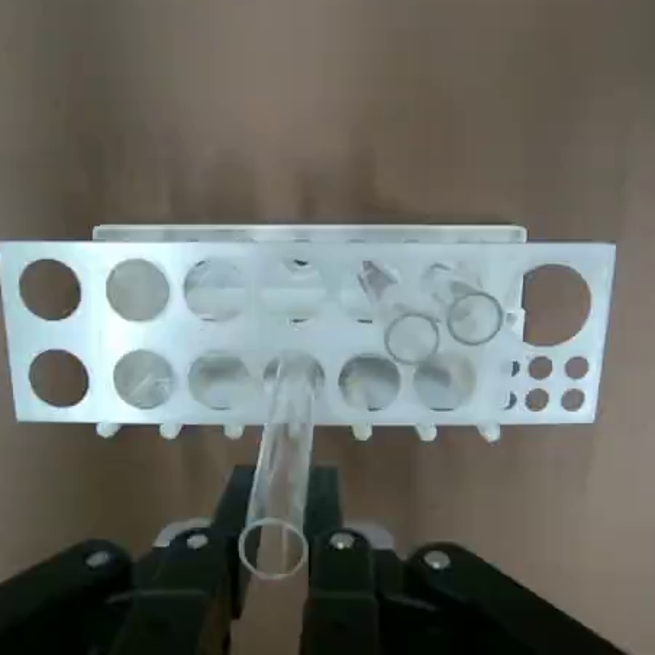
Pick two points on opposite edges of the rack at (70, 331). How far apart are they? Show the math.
Actual span ≈ 22.1 cm
Opposite edges: (6, 333), (606, 333)
Apparent span = 606 − 6 = 600 px
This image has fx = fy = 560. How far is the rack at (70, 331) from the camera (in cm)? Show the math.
Depth = focal length × actual span / apparent span = 560 × 22.1 / 600 = 20.6 cm
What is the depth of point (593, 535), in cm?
33.2
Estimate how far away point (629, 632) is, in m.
0.35
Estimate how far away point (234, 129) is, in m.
0.28
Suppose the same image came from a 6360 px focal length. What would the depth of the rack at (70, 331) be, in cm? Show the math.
Depth = focal length × actual span / apparent span = 6360 × 22.1 / 600 = 234.3 cm
